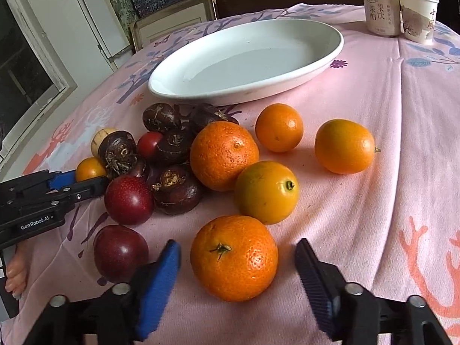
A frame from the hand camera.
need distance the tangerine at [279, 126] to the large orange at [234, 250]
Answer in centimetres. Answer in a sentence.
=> The distance separating the tangerine at [279, 126] and the large orange at [234, 250] is roughly 9 cm.
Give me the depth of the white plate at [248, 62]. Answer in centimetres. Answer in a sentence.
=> The white plate at [248, 62] sits 28 cm from the camera.
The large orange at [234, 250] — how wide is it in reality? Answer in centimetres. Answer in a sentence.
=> The real-world width of the large orange at [234, 250] is close to 4 cm.
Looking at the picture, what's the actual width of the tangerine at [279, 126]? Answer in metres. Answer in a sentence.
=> The true width of the tangerine at [279, 126] is 0.03 m.
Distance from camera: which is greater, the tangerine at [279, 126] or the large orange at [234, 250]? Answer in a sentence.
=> Checking the tangerine at [279, 126] against the large orange at [234, 250], the farther from the camera turns out to be the tangerine.
